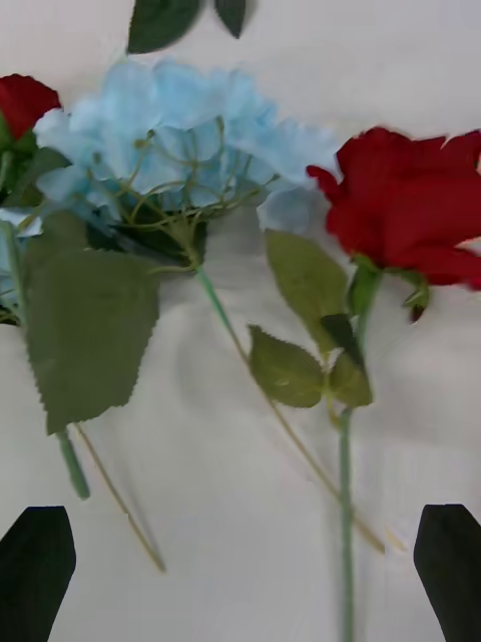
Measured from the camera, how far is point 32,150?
0.915 ft

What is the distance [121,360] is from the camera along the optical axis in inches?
9.33

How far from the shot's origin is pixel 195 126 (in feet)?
0.706

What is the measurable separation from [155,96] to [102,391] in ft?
0.535

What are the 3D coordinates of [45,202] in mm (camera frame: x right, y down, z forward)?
(-117, -74, 241)

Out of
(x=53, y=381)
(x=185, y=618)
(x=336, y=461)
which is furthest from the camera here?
(x=185, y=618)

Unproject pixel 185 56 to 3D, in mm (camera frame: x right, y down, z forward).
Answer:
(-37, -198, 291)

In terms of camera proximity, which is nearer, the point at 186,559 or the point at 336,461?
the point at 336,461

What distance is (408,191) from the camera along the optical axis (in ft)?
0.619

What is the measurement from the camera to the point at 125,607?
29.4 cm

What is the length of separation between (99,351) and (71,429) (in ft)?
0.442

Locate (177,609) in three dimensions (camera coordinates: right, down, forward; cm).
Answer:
(-4.1, 20.4, 27.7)

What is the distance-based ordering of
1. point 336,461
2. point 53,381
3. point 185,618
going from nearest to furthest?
point 53,381 < point 336,461 < point 185,618

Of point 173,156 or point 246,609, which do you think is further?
point 246,609

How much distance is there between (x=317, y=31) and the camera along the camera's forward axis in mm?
251

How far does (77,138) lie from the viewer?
0.219 metres

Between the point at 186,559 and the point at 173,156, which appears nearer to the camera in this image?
the point at 173,156

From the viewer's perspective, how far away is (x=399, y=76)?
0.755 feet

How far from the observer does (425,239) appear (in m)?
0.192

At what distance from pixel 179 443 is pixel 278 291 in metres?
0.128

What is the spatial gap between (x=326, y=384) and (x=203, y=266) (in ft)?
0.397

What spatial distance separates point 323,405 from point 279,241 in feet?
0.338

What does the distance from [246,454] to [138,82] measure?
0.227 m
